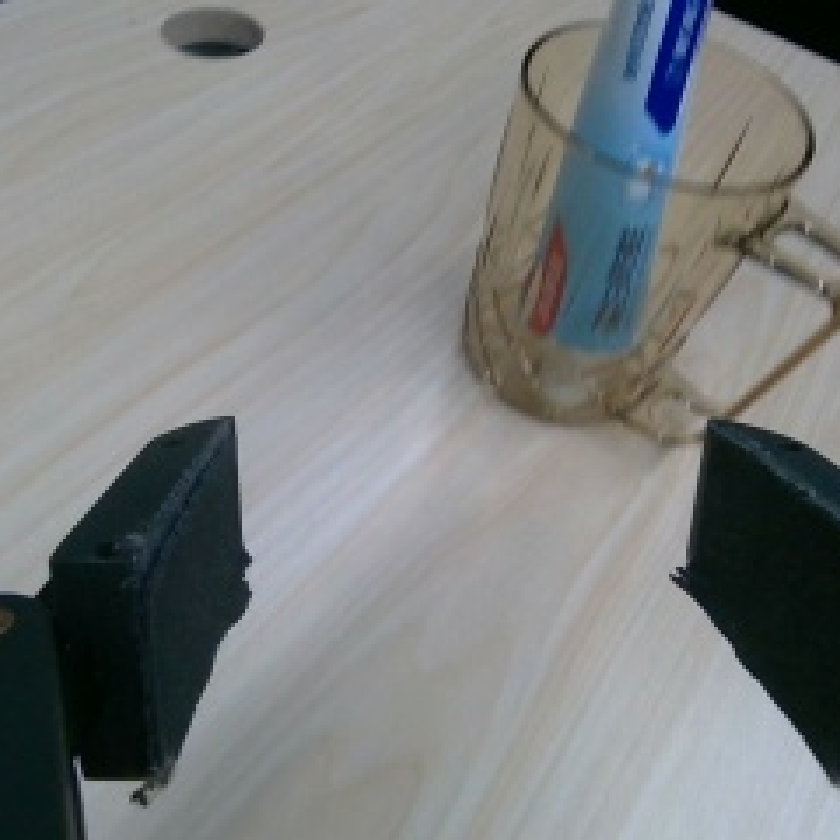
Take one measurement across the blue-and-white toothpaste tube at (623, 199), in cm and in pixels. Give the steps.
Actual size ≈ 2.5 cm
Endpoints: (559, 185), (661, 208)
Apparent size = √((661 − 559)² + (208 − 185)²) = 105 px
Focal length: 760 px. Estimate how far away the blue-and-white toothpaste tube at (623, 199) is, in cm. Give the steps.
Depth = focal length × actual size ÷ apparent size = 760 × 2.5 ÷ 105 = 18.1 cm
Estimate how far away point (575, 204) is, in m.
0.192
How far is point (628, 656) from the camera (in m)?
0.212
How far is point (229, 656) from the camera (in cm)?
19.8
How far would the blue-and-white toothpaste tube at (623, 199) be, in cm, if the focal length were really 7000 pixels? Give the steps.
Depth = focal length × actual size ÷ apparent size = 7000 × 2.5 ÷ 105 = 166.7 cm
